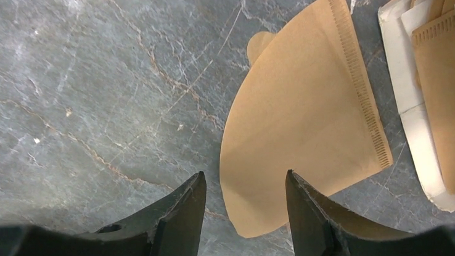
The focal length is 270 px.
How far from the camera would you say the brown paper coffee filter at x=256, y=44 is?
About 0.139 meters.

